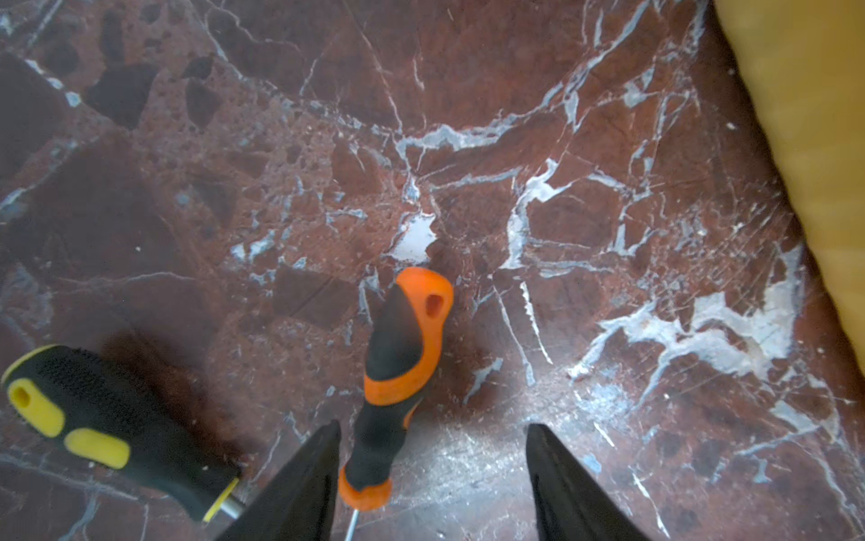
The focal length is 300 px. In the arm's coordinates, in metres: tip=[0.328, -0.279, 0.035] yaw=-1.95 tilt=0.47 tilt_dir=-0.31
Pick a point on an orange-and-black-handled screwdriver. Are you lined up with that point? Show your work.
Orange-and-black-handled screwdriver: pixel (403, 354)
Spot straight below the gripper: (432, 404)
Error right in the image ≈ -0.008 m
Error up in the image ≈ 0.025 m
Image right, in the arm's axes = (cos(yaw), sin(yaw)) = (cos(-1.95), sin(-1.95)) = (-0.370, -0.929)
Image up, in the arm's axes = (-sin(yaw), cos(yaw)) = (0.929, -0.370)
Move = error right * image right + error up * image up = -0.008 * (-0.370, -0.929) + 0.025 * (0.929, -0.370) = (0.026, -0.002) m
Goal = tip + move = (0.328, -0.279) + (0.026, -0.002) = (0.354, -0.281) m
Distance to move = sqrt(0.026^2 + (-0.002)^2) = 0.026 m
Lined up (within 0.02 m)? 0.026 >= 0.02, so no
